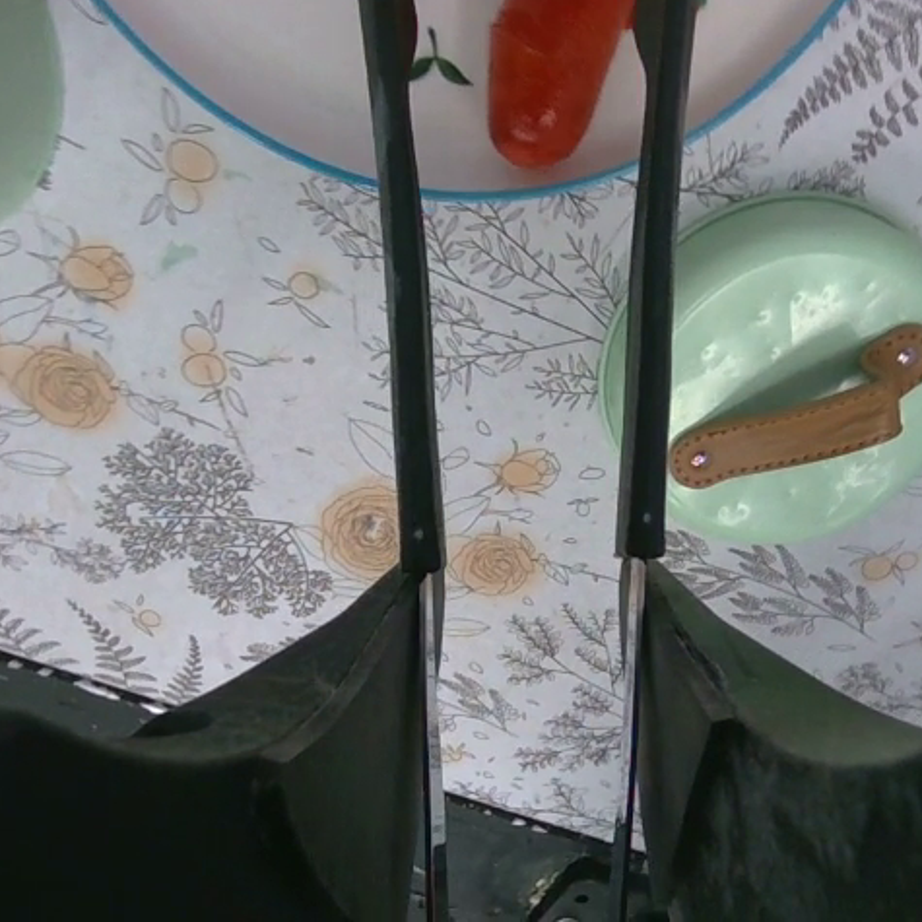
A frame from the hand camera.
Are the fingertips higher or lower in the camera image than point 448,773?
higher
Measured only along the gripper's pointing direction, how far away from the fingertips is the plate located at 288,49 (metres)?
roughly 0.126m
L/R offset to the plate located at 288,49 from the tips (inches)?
2.3in to the left
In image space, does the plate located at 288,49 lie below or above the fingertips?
above
